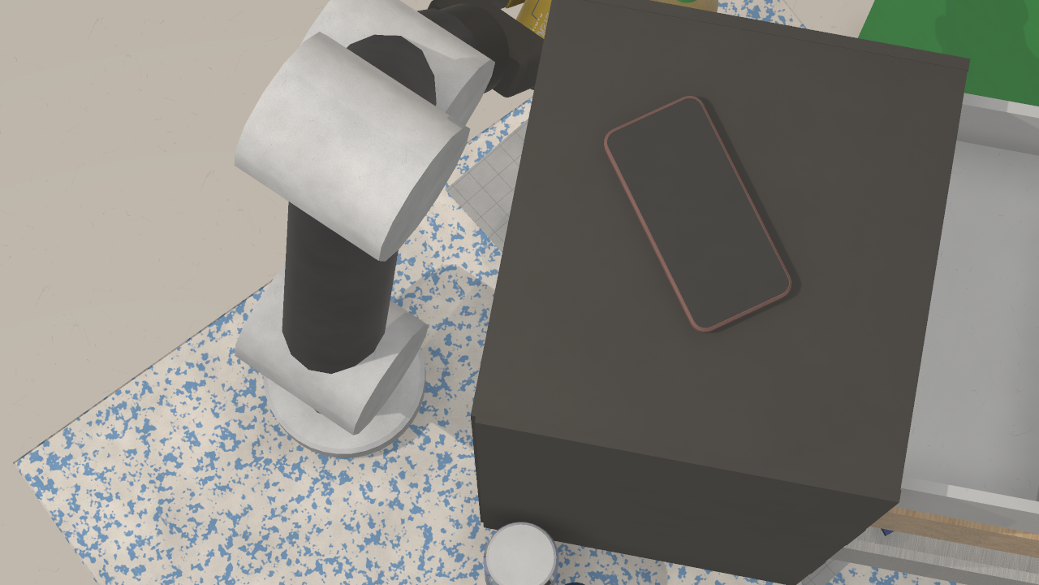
Please compute the straight-line distance between the jar at 520,556 and the phone at 697,214. Tell me briefly.
0.52 metres
Please compute the straight-line distance between point 239,98 and point 403,380. Tell me briefly.
1.06 metres
Please compute the straight-line distance between point 1013,94 and point 842,47. Tell me briefly.
1.22 metres
Please compute the straight-line distance between point 758,492 and point 605,504. Tell me briefly.
0.24 metres
Find the depth of point 893,537. Tell me briefly.
About 2.13 metres from the camera.
depth from camera for the phone at 697,214
Tell me briefly.
Roughly 1.68 metres from the viewpoint.
